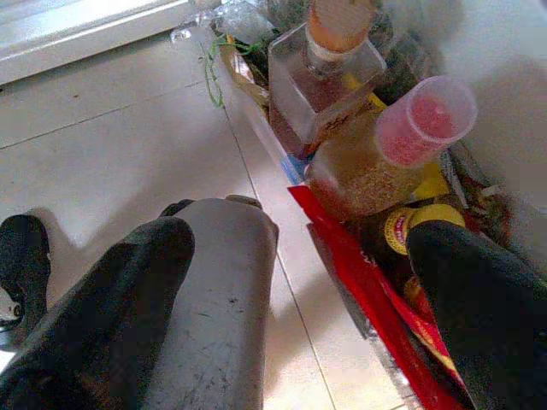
Question: Of pixel (451, 286) and pixel (367, 196), which lies nearer to the camera? Tell me briefly.
Answer: pixel (451, 286)

Question: Find the depth of pixel (122, 128). Tell me briefly.
Answer: Approximately 0.56 meters.

Question: Of pixel (22, 217) and pixel (312, 110), which sits deeper in the scene? Tell me briefly.
Answer: The more distant is pixel (22, 217).

